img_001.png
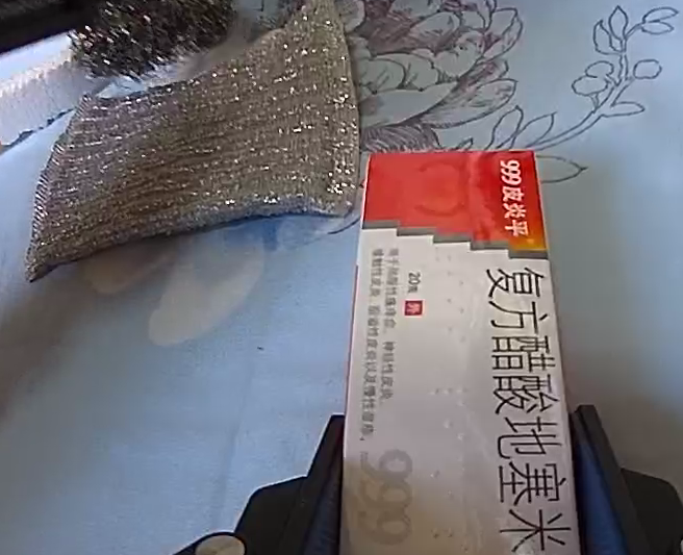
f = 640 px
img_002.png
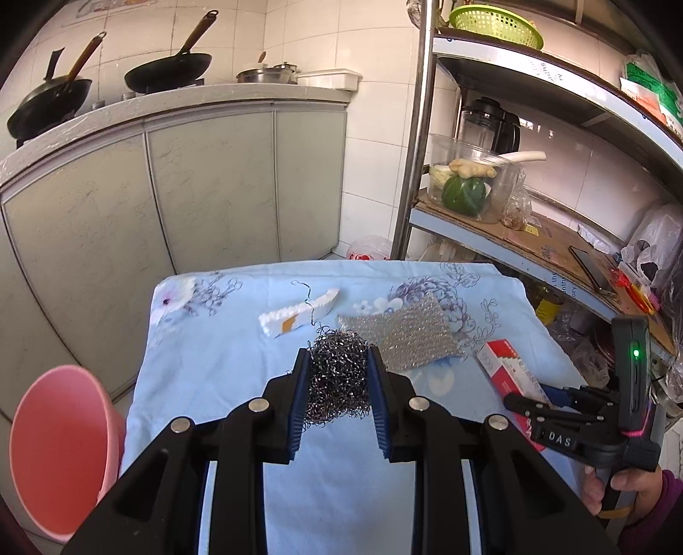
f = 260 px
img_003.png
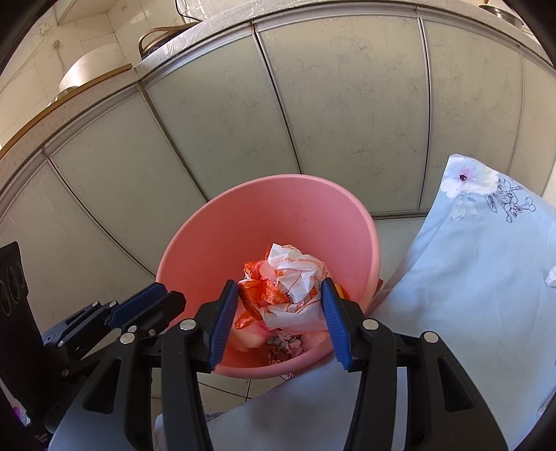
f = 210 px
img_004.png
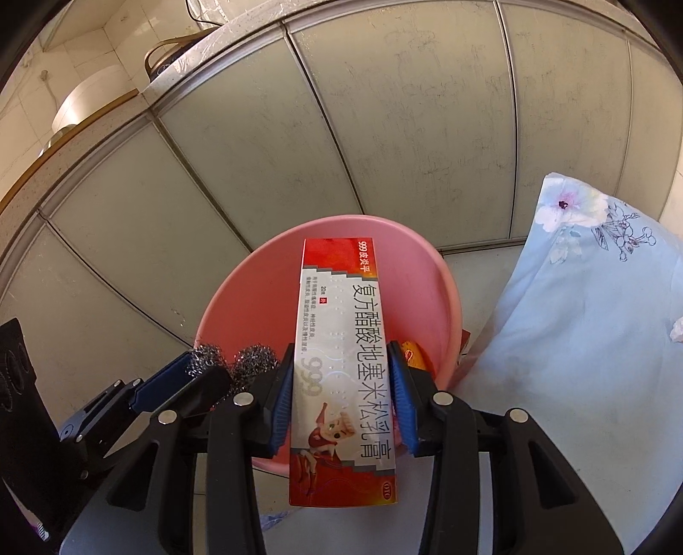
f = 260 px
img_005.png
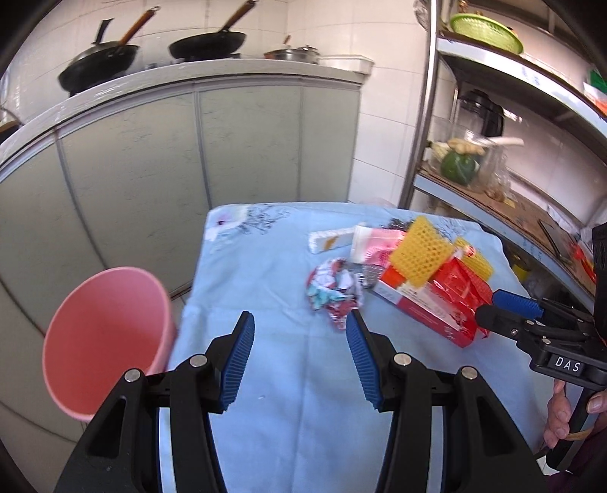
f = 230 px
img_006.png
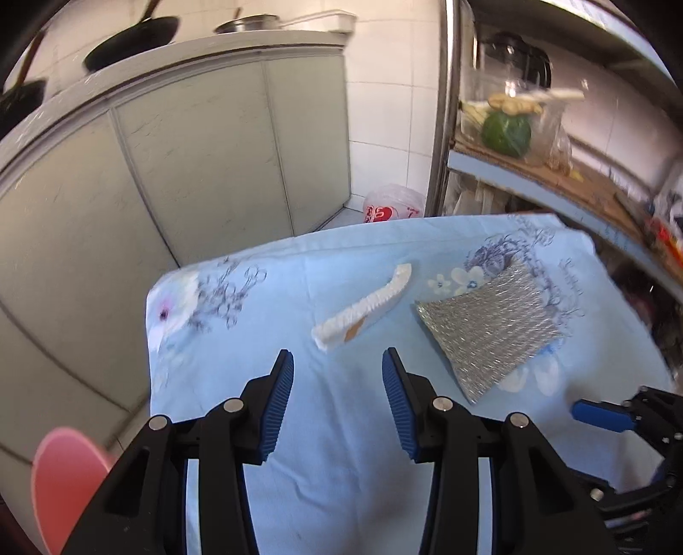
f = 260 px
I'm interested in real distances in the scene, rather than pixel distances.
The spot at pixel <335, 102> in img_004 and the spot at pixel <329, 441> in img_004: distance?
53.7 cm
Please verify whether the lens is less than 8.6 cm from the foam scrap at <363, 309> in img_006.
no
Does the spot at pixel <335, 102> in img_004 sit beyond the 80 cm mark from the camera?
no
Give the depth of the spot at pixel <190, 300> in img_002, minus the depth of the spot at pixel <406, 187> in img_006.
-66.9 cm
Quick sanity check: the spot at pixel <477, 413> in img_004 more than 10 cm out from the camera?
no
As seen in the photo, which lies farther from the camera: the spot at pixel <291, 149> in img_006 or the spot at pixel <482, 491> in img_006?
the spot at pixel <291, 149> in img_006
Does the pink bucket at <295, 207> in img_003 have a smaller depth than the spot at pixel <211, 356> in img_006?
no
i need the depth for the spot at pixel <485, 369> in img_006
16.7 cm
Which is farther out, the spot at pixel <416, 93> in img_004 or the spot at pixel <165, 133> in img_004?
the spot at pixel <165, 133> in img_004
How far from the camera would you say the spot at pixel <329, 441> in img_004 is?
8.7 cm
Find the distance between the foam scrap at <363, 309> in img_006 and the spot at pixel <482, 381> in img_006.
10.3 cm
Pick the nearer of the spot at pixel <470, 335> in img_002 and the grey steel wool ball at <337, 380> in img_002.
the grey steel wool ball at <337, 380> in img_002
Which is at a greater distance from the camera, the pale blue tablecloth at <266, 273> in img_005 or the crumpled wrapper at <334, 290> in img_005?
the pale blue tablecloth
